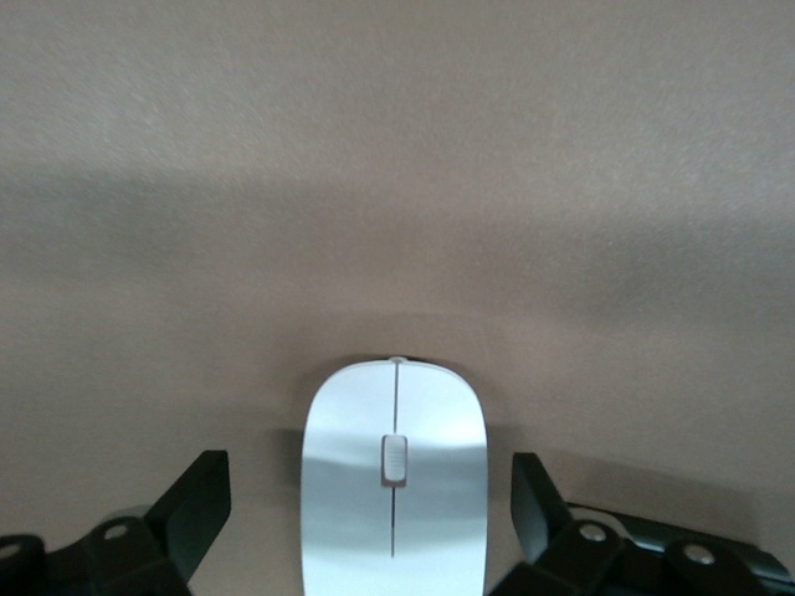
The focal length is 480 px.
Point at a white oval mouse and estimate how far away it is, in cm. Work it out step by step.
Position in the image: (393, 460)
Opposite edges: (302, 476), (486, 476)
Size in the image = 486 - 302 = 184 px
Real size: about 5.5 cm
Distance from the camera = focal length * real size / size in the image = 480 * 5.5 / 184 = 14.3 cm
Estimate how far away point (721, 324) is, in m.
0.149
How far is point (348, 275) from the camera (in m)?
0.151
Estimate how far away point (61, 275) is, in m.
0.155
